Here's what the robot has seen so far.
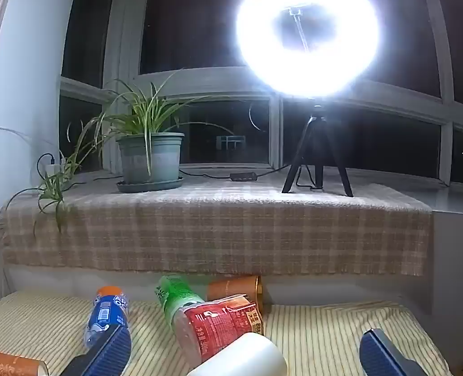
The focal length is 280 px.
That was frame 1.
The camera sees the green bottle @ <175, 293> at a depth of 40.0 cm.
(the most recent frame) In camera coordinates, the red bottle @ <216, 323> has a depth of 30.4 cm.
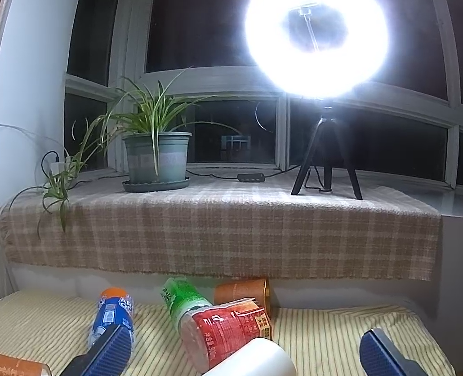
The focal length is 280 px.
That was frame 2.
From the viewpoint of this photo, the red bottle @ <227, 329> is 29.5 cm away.
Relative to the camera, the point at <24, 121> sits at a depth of 59.5 cm.
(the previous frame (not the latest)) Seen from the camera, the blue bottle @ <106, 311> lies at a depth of 33.7 cm.
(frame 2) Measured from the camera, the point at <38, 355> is 29.1 cm away.
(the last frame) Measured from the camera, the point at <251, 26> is 52.1 cm away.
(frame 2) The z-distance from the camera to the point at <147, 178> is 55.4 cm.
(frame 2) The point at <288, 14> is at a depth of 49.8 cm.
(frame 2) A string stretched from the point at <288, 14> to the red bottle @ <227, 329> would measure 59.3 cm.
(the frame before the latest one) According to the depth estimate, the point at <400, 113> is 114.1 cm from the camera.
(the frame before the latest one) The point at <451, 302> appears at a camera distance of 44.9 cm.
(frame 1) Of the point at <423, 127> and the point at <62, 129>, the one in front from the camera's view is the point at <62, 129>.
